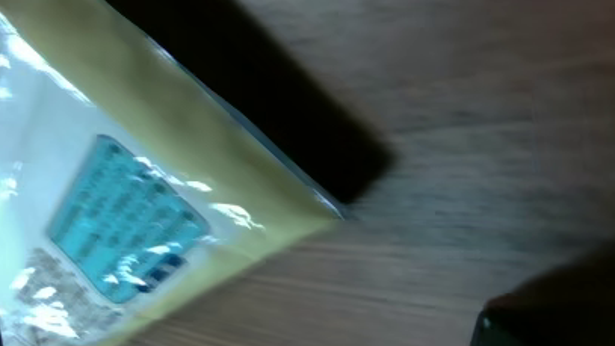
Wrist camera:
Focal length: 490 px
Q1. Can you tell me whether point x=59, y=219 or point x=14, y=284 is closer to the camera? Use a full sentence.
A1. In this photo, of point x=59, y=219 and point x=14, y=284, the one closer to the camera is point x=59, y=219.

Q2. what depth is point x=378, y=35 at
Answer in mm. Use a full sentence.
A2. In this image, the depth of point x=378, y=35 is roughly 79mm.

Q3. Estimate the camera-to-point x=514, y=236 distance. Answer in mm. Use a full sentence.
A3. The camera sees point x=514, y=236 at a depth of 87mm.

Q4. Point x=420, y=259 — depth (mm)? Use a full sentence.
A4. Seen from the camera, point x=420, y=259 lies at a depth of 101mm.

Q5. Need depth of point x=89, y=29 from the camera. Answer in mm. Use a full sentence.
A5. The camera is separated from point x=89, y=29 by 96mm.

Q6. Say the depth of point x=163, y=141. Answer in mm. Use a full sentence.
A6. From the viewpoint of this photo, point x=163, y=141 is 102mm away.

